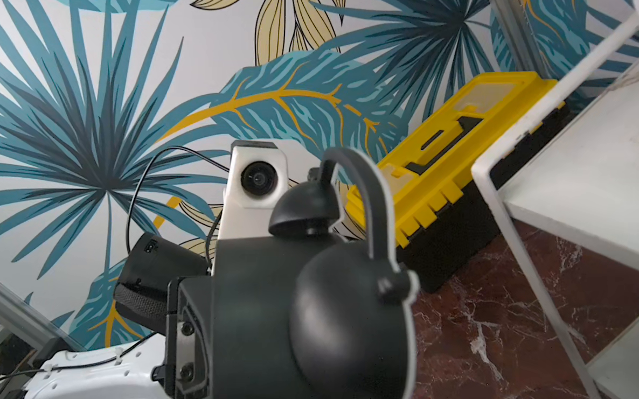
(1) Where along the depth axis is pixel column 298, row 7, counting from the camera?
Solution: around 0.619 metres
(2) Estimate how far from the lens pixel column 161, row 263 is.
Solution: around 0.276 metres
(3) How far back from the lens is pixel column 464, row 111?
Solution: around 0.633 metres
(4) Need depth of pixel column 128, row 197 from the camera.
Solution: around 0.609 metres
